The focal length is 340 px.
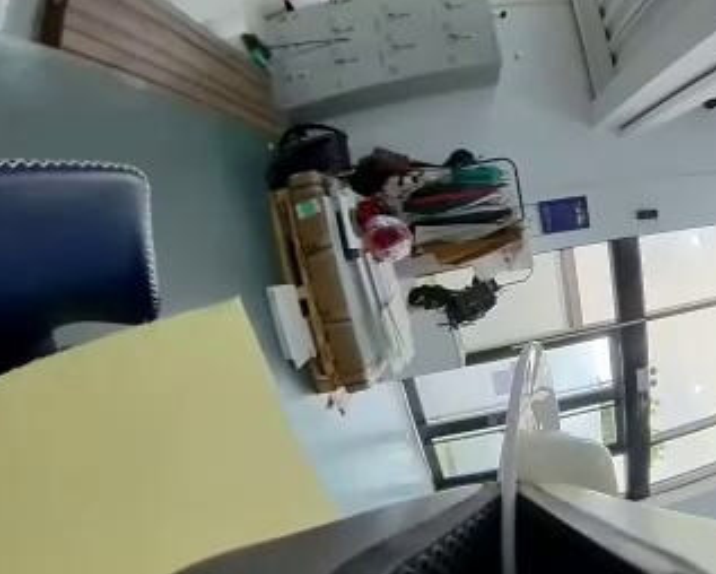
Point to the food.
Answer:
(570, 464)

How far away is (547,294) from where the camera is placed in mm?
3051

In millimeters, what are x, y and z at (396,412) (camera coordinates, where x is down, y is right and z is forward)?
(1240, 329, 3305)

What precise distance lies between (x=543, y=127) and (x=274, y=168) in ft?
7.26

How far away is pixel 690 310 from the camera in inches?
97.63

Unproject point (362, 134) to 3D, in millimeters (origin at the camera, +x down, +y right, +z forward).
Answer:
(-1371, -18, 3104)

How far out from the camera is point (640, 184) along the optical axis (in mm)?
2337

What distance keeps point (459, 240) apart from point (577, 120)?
5.332 feet

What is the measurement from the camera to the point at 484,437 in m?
3.42

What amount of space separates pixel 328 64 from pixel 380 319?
209.6 cm

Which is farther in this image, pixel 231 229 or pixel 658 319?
pixel 658 319

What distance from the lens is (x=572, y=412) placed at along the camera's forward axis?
3.06 m

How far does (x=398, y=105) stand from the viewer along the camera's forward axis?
2.96 meters

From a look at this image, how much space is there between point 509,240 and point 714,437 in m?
4.06

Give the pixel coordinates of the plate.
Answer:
(518, 401)

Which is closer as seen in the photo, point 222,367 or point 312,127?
point 222,367

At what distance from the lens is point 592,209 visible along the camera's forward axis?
252.2 centimetres

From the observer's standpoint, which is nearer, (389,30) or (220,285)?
(220,285)

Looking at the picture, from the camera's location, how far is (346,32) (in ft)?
8.46
